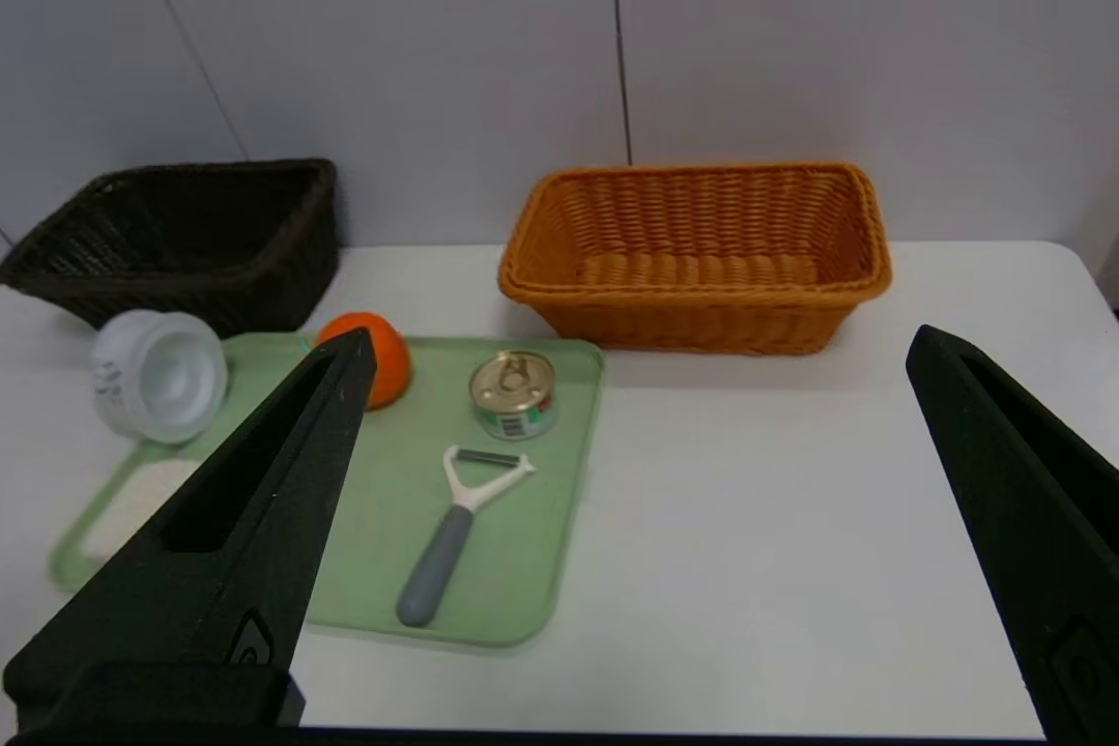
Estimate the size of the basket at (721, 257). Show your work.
Actual size ≈ 28.7 cm
Opposite edges: (500, 266), (887, 256)
Size in the image = √((887 - 500)² + (266 - 256)²) = 387 px
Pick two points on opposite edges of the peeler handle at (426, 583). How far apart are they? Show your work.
Actual size ≈ 8.6 cm
Opposite edges: (409, 626), (459, 506)
Size in the image = √((459 - 409)² + (626 - 506)²) = 130 px
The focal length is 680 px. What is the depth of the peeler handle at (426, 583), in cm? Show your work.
Distance = focal length · actual size / size in the image = 680 · 8.6 / 130 = 45.0 cm
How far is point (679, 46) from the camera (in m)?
0.547
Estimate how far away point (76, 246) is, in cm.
68.3
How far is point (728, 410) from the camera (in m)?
0.519
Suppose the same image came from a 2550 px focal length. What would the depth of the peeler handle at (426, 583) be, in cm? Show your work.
Distance = focal length · actual size / size in the image = 2550 · 8.6 / 130 = 168.7 cm
